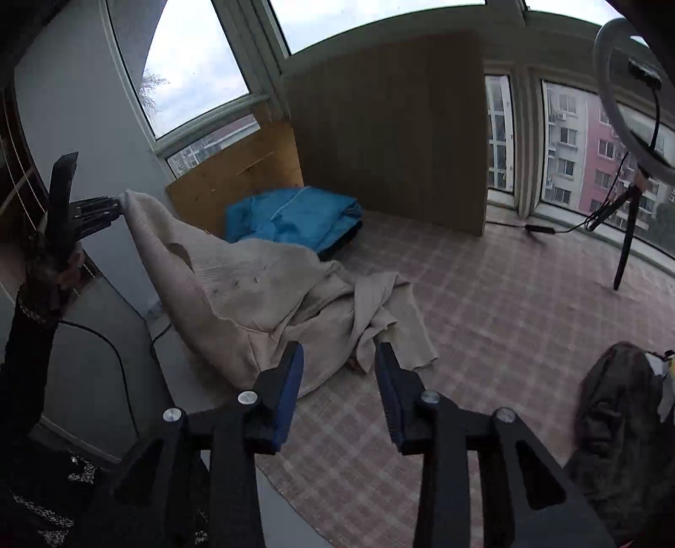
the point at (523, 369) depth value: 10.1 inches
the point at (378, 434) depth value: 10.5 inches
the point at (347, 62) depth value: 16.8 inches
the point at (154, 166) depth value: 19.3 inches
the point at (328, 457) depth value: 10.2 inches
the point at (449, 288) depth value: 15.4 inches
